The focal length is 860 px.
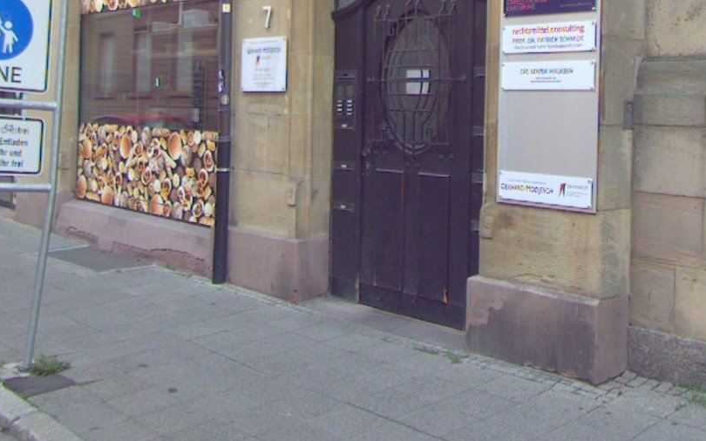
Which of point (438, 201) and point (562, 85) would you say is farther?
point (438, 201)

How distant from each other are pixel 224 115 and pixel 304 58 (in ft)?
3.02

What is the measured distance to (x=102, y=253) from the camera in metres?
8.08

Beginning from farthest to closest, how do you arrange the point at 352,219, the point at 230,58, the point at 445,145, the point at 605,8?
the point at 230,58 → the point at 352,219 → the point at 445,145 → the point at 605,8

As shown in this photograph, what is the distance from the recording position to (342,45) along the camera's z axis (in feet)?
20.5

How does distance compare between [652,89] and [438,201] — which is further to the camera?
[438,201]

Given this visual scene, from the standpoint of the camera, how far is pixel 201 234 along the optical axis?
7.28 metres

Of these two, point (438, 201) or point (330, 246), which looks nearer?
point (438, 201)

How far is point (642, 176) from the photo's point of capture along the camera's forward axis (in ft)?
15.3

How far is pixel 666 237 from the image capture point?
182 inches

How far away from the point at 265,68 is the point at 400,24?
4.25ft

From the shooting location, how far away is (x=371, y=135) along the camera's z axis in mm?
6168

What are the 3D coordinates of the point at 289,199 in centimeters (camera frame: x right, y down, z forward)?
(-47, -16, 636)

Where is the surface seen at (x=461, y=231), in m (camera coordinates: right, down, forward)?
(0.68, 0.06, 5.45)

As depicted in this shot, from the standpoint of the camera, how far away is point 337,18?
20.5 feet

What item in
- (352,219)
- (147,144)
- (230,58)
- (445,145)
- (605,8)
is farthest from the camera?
(147,144)

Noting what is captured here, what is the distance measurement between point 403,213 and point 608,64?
6.33 ft

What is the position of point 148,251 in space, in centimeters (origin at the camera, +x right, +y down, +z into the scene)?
(-188, 27, 791)

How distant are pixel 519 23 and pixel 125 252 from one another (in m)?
4.74

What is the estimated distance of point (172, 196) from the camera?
791 centimetres

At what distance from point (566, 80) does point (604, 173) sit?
509 millimetres

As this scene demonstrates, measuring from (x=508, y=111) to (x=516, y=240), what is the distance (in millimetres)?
3324

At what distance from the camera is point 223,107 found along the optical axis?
22.3 feet
